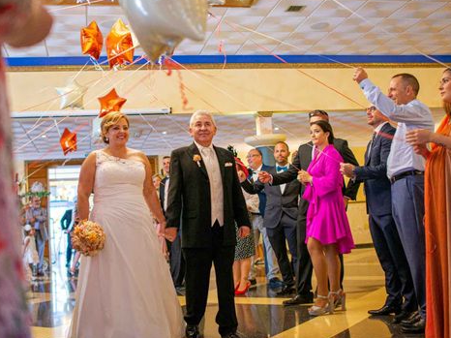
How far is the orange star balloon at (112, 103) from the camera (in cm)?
534.8
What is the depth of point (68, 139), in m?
6.375
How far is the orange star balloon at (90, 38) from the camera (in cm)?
494.5
